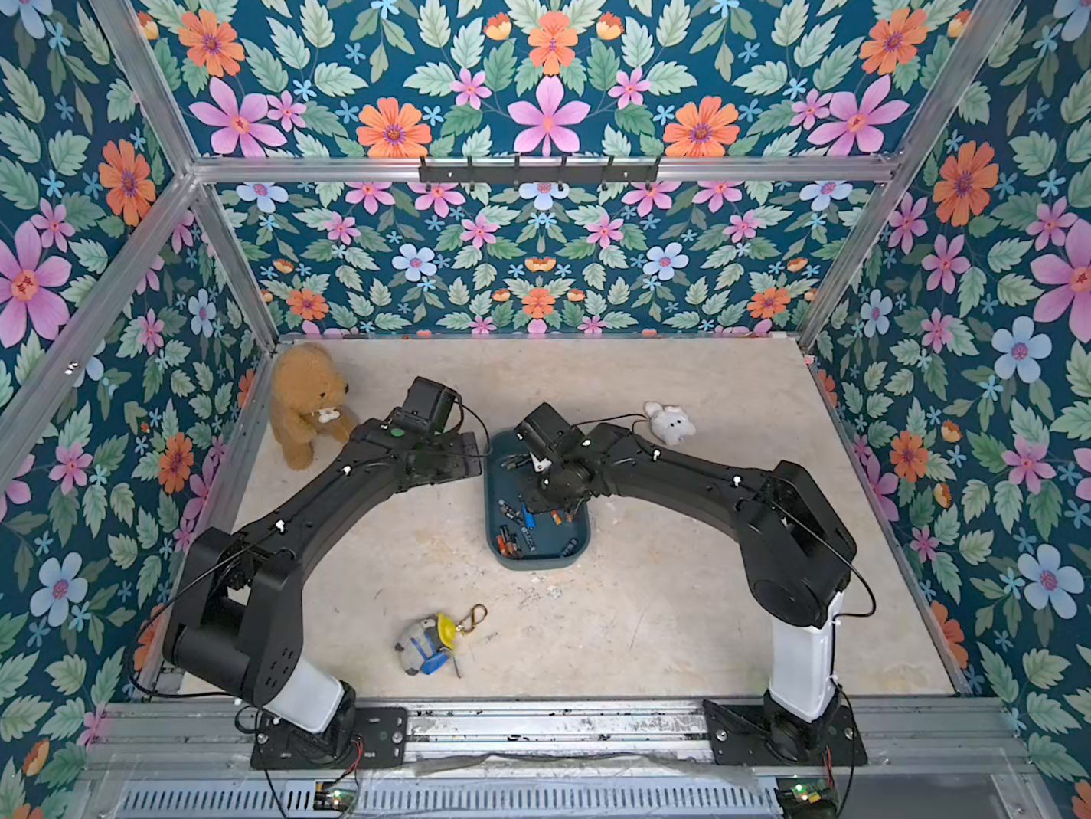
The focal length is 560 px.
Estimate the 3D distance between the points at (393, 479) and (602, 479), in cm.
24.0
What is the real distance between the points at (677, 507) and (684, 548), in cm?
38.0
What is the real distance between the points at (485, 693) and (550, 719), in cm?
9.6
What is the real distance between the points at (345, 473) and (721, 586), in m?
0.64
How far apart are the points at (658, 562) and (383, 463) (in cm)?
53.6
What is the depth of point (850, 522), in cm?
96.3
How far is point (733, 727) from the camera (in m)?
0.74
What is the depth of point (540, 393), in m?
1.14
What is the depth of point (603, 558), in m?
0.92
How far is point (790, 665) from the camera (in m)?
0.60
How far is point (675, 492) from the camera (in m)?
0.58
